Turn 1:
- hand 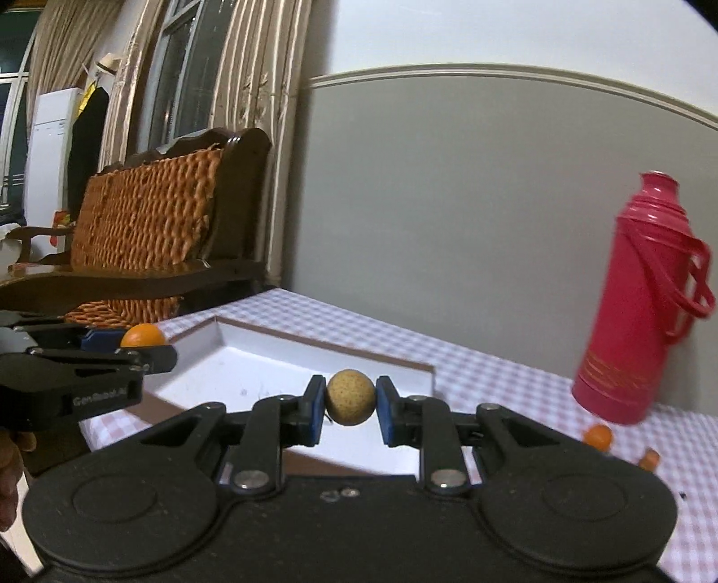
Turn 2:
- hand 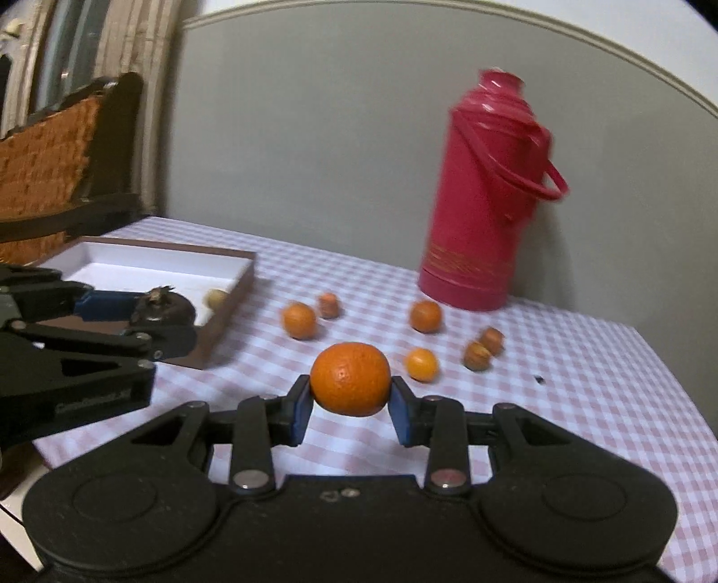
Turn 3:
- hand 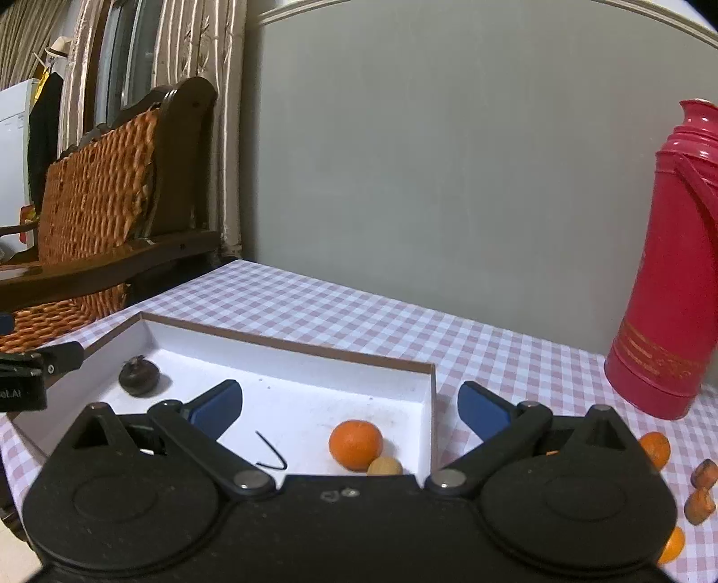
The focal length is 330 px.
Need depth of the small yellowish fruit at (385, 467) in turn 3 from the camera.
I'd estimate 20.8 cm.
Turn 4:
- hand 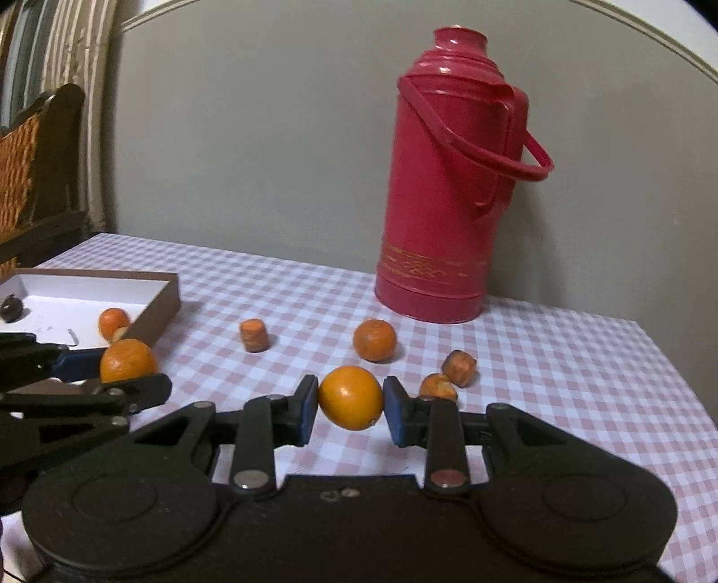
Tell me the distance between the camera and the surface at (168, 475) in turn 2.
Around 5.2 cm.
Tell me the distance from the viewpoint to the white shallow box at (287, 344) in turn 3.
About 31.1 cm.
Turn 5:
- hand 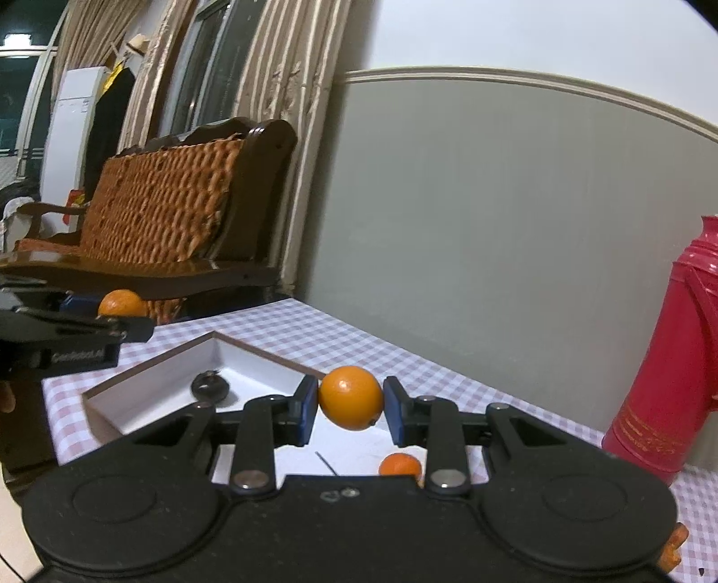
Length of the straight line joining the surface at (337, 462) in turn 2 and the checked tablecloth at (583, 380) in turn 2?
~32.2 cm
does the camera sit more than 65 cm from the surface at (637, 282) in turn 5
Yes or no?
No.
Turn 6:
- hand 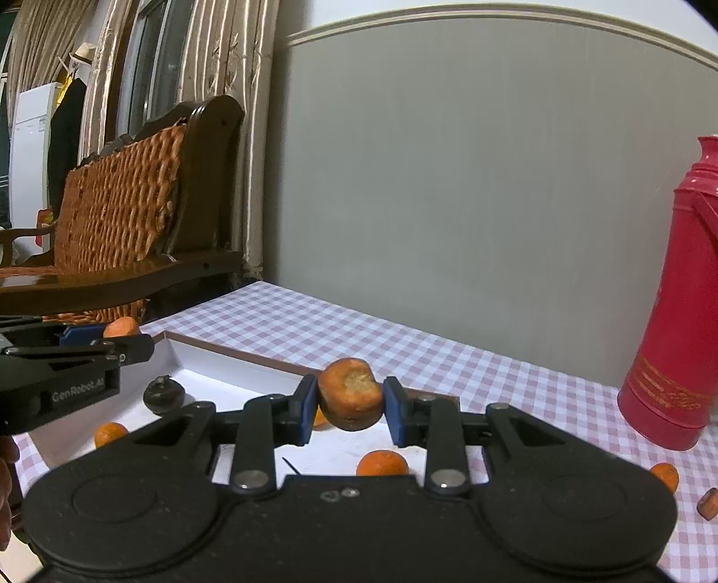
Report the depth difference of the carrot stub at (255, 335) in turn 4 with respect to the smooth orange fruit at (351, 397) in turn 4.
Just about 18.0 cm.
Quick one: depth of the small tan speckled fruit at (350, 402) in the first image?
That's 12.6 cm.
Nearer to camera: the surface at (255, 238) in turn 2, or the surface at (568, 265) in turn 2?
I'd say the surface at (568, 265) in turn 2.
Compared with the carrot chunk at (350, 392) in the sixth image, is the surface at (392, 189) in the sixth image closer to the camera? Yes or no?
No.
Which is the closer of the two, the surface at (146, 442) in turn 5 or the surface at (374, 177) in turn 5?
The surface at (146, 442) in turn 5 is closer.
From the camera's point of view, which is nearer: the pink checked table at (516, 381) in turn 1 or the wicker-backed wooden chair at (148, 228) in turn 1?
The pink checked table is closer.
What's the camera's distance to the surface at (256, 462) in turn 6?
Roughly 6.2 cm from the viewpoint.
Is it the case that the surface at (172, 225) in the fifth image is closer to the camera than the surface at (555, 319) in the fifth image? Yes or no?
No.
